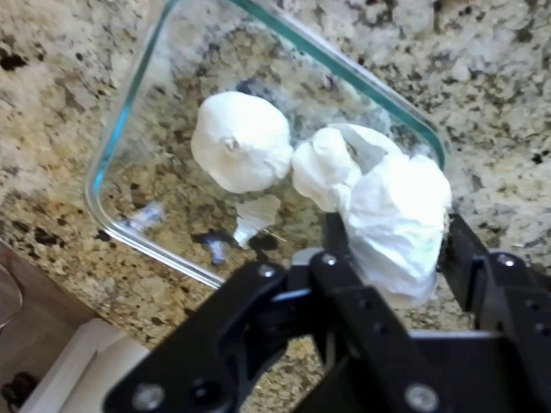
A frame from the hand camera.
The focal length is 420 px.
Q1. I'm wondering whether the white garlic bulb located at (x=239, y=144) is less wide than 5 inches.
A1. yep

Q2. Checking: how far is the white garlic bulb located at (x=239, y=144) from my camera right now?
A2. 9.0 inches

